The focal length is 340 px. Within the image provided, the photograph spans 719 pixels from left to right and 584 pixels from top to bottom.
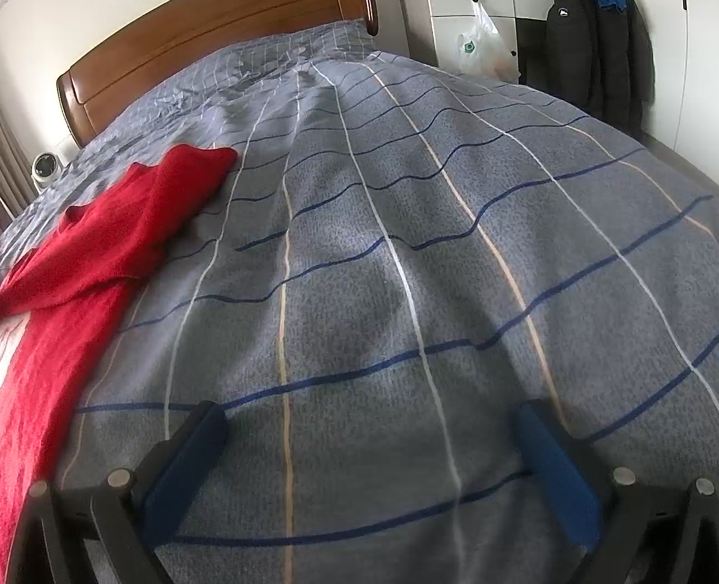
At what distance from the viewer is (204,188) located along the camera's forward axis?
0.221 meters

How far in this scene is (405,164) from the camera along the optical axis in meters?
0.192

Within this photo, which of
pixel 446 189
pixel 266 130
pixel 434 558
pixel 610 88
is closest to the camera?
pixel 434 558

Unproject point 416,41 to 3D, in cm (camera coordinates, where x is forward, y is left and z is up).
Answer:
(137.2, -27.9, 127.8)

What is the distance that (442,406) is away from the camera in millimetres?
90

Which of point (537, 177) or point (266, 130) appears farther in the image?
point (266, 130)

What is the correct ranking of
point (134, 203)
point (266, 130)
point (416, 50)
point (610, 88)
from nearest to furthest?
point (134, 203)
point (266, 130)
point (610, 88)
point (416, 50)

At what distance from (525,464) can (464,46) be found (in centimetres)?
153.0

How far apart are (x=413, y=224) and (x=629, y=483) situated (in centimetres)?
13.2

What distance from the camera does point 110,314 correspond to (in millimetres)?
152

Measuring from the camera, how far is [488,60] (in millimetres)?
1135

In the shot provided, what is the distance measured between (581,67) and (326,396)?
1699 mm

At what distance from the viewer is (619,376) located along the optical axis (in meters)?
0.072

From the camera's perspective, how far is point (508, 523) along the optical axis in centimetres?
6.4

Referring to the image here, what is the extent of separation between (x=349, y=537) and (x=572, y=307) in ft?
0.310

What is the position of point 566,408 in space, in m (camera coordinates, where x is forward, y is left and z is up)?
(0.076, -0.056, -0.031)

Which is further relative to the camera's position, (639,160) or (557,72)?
(557,72)

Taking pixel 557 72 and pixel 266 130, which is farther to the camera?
pixel 557 72

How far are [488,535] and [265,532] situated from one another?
0.193 feet

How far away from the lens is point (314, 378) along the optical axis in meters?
0.108

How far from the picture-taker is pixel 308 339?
120 mm

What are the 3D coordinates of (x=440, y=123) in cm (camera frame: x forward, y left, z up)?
(20.5, -5.4, 11.3)
